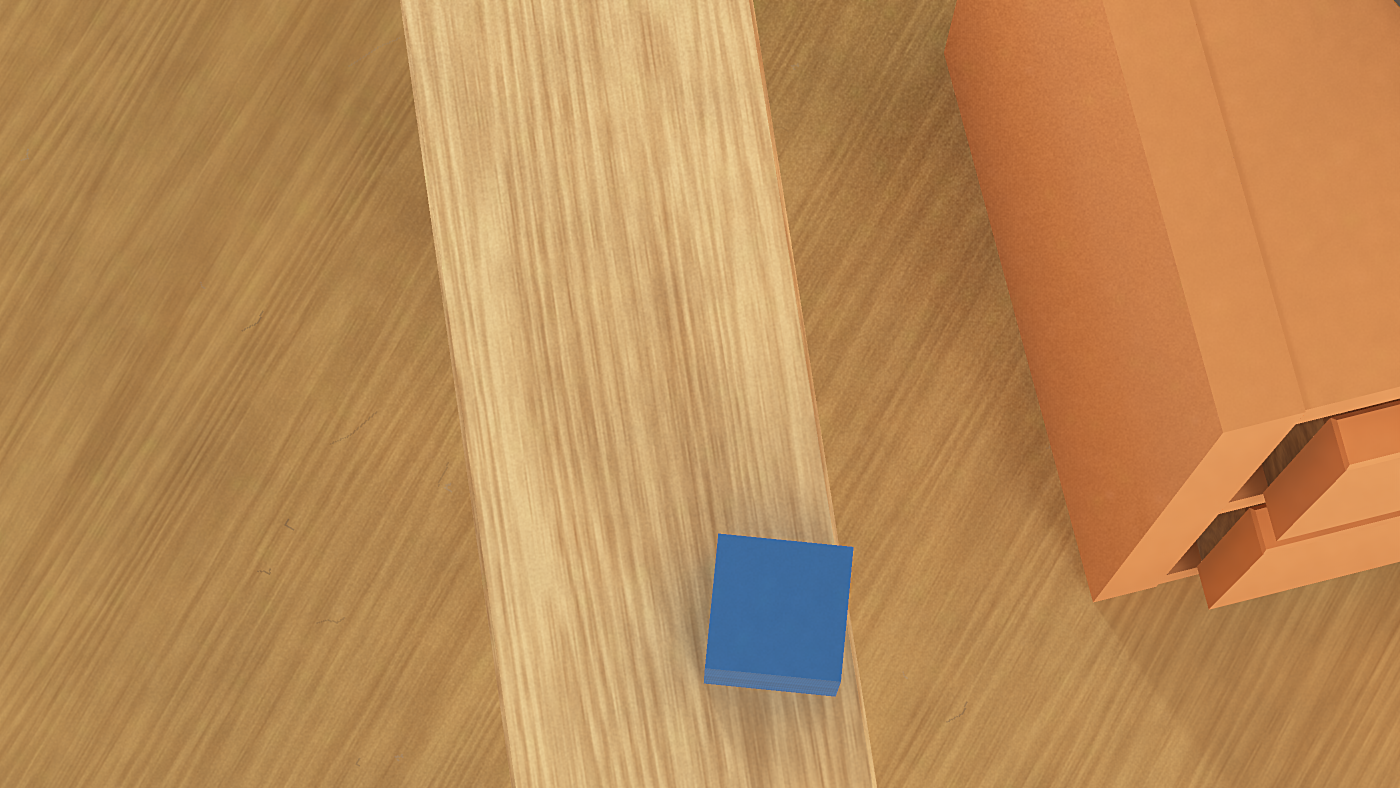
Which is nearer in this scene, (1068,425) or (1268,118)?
(1268,118)

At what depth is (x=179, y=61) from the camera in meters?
1.153

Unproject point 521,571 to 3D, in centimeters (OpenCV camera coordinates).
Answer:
(-4.0, 4.0, 92.9)

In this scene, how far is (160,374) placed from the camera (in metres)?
1.137

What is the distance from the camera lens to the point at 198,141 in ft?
3.769

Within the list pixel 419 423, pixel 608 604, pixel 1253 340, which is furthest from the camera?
pixel 419 423

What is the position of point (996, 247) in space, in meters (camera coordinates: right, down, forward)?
(0.082, -0.041, 1.145)

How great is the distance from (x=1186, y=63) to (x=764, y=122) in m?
0.114

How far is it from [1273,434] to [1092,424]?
163mm

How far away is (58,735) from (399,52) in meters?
0.211

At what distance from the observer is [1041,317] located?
109.0cm

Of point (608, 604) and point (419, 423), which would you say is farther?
point (419, 423)

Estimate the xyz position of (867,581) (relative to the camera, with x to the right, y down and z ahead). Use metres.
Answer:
(0.046, 0.051, 1.128)

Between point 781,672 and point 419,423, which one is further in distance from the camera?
point 419,423

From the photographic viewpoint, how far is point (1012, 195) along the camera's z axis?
1088 mm

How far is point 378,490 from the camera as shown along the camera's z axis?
1.131 m

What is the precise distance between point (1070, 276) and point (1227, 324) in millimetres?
157

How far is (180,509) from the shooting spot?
113.0 centimetres

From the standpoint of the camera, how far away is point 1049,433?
44.52 inches

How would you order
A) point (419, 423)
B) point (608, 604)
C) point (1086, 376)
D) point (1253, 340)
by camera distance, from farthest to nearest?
point (419, 423), point (1086, 376), point (608, 604), point (1253, 340)

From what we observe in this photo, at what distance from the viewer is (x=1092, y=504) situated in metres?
1.081

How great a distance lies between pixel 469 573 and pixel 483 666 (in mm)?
26

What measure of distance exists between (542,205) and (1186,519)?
6.97 inches
